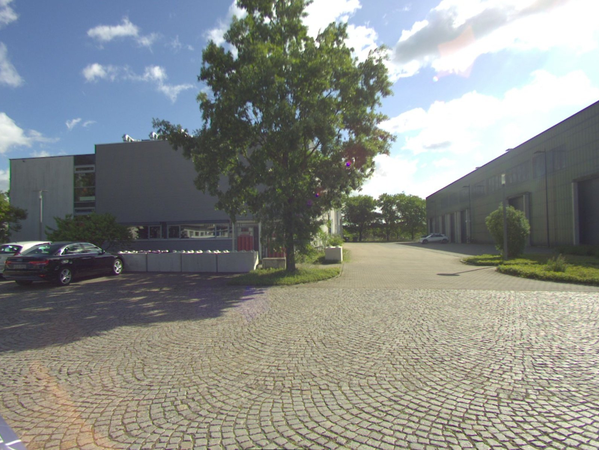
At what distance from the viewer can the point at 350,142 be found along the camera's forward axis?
1148cm

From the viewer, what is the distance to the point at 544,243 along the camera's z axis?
35.2 m

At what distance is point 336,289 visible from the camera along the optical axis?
35.3 ft

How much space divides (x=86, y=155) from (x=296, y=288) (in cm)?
2554

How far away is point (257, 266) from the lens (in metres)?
15.9

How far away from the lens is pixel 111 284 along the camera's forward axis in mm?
12643

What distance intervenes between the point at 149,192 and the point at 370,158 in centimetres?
2146

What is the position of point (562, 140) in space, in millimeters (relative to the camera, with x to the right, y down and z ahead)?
(21393, -6720, 31645)

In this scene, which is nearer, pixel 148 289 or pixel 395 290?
pixel 395 290

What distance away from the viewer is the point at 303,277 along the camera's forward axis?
12.6 metres

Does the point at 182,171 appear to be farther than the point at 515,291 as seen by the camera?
Yes

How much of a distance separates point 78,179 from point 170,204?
8.85m

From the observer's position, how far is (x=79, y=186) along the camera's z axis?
29.7m

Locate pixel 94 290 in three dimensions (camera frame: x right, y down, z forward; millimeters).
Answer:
(-6427, 1976, 11345)

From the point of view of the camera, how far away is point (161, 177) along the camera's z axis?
2781 centimetres

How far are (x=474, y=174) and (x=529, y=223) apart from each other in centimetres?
3619

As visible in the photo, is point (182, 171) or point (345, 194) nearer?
point (345, 194)

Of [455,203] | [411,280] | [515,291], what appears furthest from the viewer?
[455,203]

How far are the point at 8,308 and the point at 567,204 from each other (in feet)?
120

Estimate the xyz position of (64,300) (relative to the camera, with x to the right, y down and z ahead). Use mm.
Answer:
(-6169, 1931, 9494)

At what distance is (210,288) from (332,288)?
3.71 m

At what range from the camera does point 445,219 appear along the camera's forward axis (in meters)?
73.6

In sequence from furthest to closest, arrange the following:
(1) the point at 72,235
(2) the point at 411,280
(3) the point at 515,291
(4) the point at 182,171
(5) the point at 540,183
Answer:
(5) the point at 540,183
(4) the point at 182,171
(1) the point at 72,235
(2) the point at 411,280
(3) the point at 515,291
